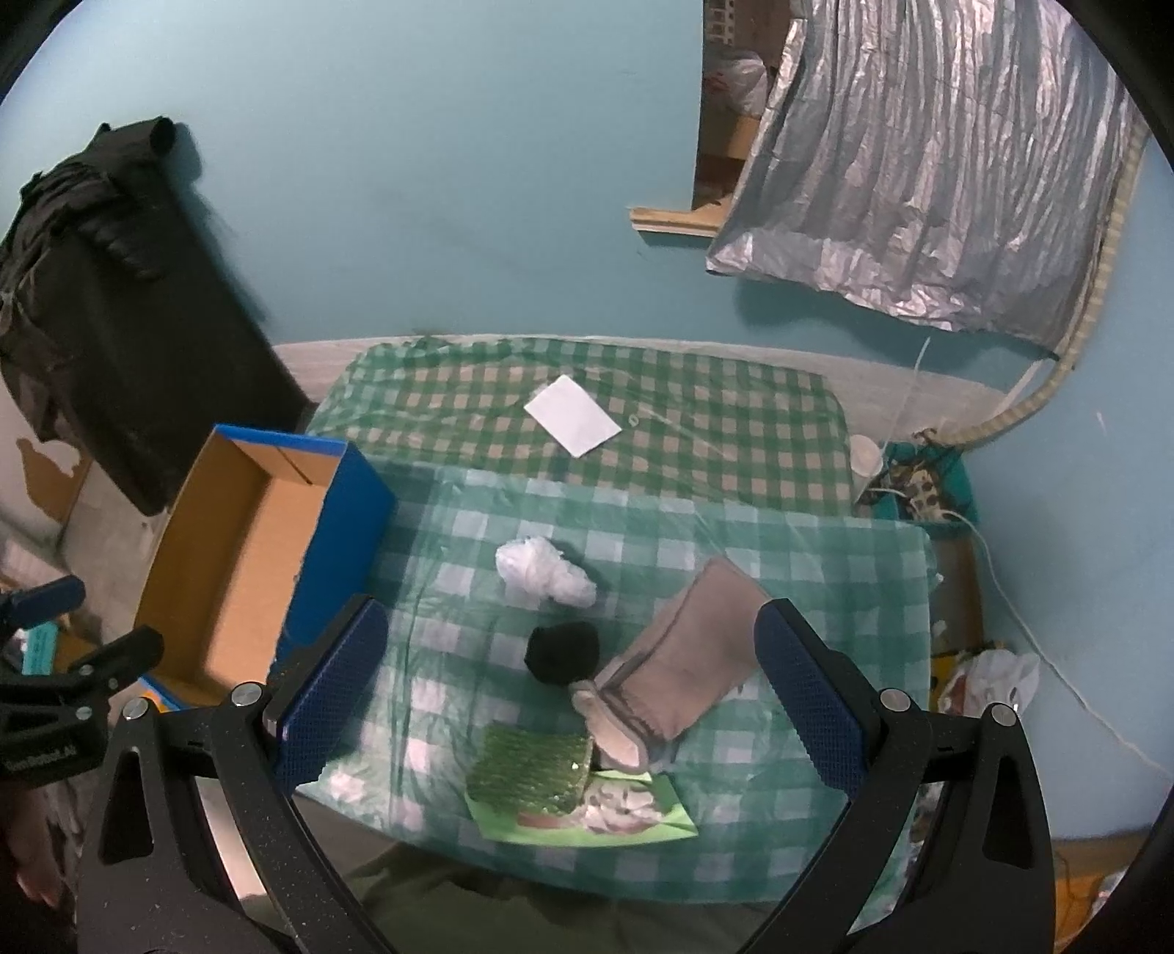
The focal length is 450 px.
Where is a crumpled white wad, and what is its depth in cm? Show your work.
Pixel: (544, 569)
Endpoints: (497, 550), (595, 588)
Span in pixels = sqrt((595 - 497)^2 + (588 - 550)^2) = 105 px
True span ≈ 9.3 cm
Distance = focal length * true span / span in pixels = 450 * 9.3 / 105 = 39.9 cm
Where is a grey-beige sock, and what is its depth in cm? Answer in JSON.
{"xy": [676, 668], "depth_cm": 32.2}
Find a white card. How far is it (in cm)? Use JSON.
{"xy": [573, 414], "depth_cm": 92.9}
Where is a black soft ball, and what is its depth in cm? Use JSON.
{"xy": [563, 652], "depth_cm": 34.4}
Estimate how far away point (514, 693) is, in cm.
37.3
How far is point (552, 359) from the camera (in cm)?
98.4
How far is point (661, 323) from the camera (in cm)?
92.4
